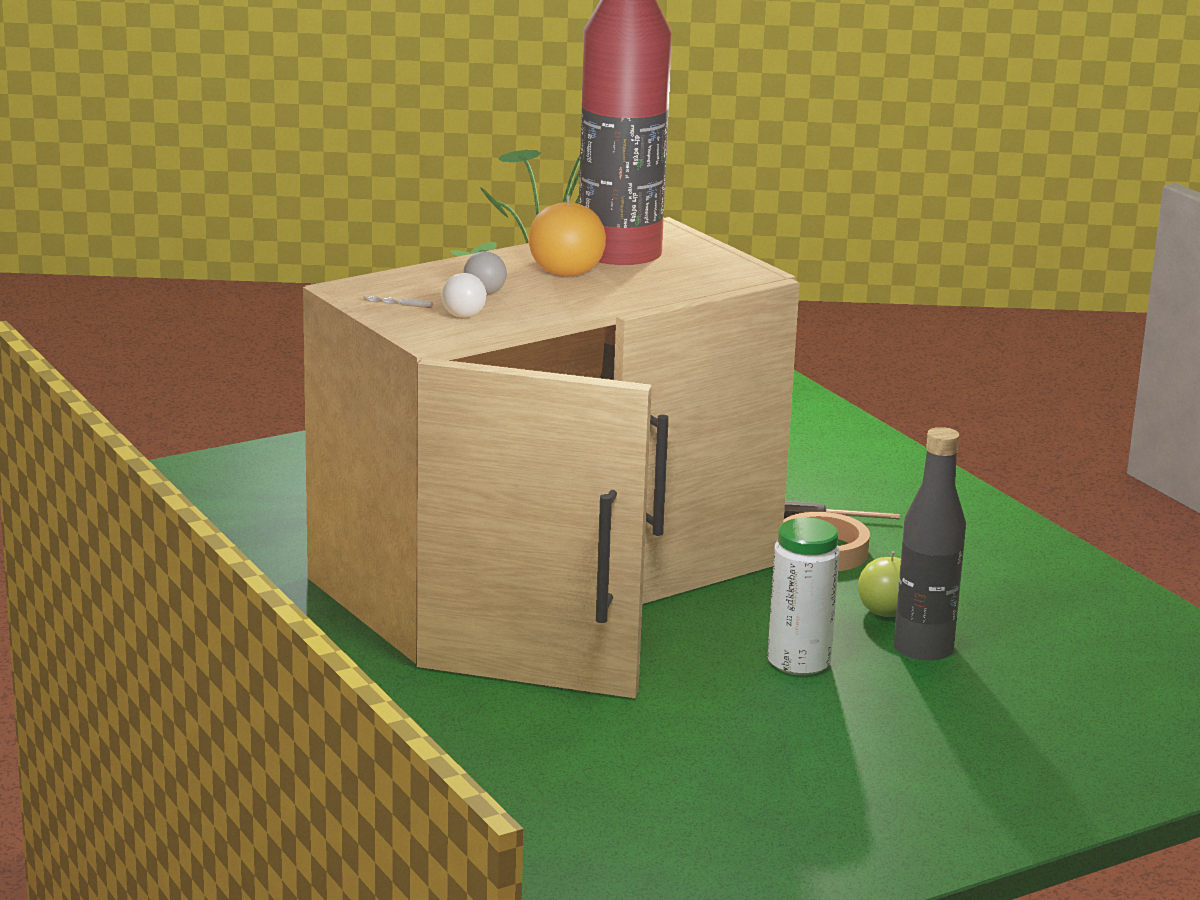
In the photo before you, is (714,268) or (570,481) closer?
(570,481)

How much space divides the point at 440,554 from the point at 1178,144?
3.397 meters

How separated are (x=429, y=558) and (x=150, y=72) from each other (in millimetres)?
3210

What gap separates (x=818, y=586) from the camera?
242.9 cm

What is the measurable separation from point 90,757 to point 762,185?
3.037 meters

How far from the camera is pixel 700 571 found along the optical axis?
2627mm

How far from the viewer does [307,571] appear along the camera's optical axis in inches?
103.49

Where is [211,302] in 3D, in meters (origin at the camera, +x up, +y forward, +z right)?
(0.315, 5.439, -0.831)

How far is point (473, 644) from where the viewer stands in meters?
2.433

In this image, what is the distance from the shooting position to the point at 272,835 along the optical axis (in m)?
2.255

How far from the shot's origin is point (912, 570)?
8.133 ft

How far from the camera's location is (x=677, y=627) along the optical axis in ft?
8.388

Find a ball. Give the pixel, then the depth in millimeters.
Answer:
(463, 295), 2415 millimeters

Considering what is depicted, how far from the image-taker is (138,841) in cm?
260.7

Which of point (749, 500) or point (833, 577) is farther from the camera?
point (749, 500)

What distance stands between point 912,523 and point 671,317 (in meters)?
0.308

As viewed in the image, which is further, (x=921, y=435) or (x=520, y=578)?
(x=921, y=435)

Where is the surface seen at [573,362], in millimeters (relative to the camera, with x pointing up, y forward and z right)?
(94, 2735, -28)

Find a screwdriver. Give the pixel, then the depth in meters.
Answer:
(817, 507), 2.795 meters
